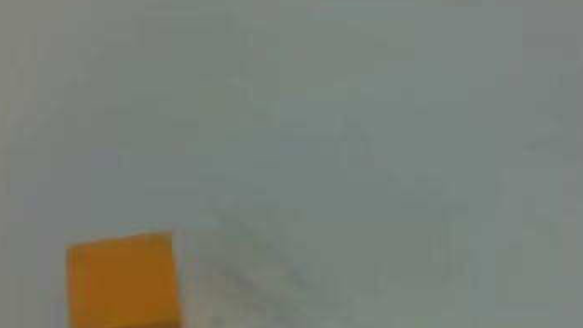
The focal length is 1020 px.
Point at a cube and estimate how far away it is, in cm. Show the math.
Location: (122, 278)
Endpoints: (70, 316), (177, 301)
Span in pixels = √((177 − 70)² + (316 − 301)²) = 108 px
Actual span ≈ 3.8 cm
Distance from the camera = focal length × actual span ÷ span in pixels = 1020 × 3.8 ÷ 108 = 35.9 cm
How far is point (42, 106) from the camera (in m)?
0.473
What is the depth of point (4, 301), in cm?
41.6
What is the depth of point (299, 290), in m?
0.421
